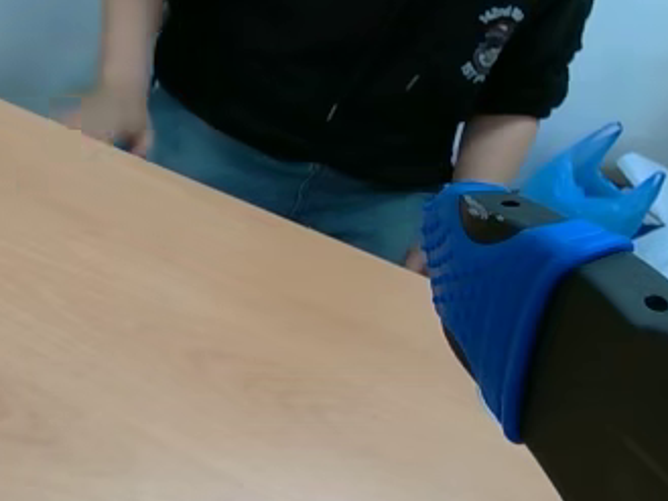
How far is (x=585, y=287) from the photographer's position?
0.096 meters

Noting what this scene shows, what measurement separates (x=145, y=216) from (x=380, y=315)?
0.677ft

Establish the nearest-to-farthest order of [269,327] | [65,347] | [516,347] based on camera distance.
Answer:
1. [516,347]
2. [65,347]
3. [269,327]

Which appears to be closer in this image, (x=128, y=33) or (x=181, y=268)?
(x=181, y=268)

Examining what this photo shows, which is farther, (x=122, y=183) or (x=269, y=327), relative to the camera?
(x=122, y=183)

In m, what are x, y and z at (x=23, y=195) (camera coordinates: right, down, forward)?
(-0.241, -0.042, 0.596)

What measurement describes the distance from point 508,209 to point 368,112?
31.69 inches

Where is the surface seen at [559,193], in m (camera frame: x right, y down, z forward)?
(0.489, -0.127, 1.791)

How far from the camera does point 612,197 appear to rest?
183.6cm

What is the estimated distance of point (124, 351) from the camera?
1.747 feet

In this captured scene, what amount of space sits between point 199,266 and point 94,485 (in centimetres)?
20.3

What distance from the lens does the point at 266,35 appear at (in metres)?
0.849

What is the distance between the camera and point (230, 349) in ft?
1.867

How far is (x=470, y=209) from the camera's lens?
119 millimetres

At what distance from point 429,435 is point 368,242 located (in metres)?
0.437

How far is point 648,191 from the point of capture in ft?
5.781

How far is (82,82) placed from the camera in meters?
1.183

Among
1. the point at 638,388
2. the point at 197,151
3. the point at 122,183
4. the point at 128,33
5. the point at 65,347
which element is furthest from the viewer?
the point at 197,151

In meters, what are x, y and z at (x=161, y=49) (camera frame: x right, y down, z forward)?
(-0.213, -0.247, 0.950)

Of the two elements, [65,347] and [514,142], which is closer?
[65,347]

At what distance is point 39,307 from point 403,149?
54.2cm

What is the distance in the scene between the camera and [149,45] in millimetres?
837

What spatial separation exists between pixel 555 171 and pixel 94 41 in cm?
109.6
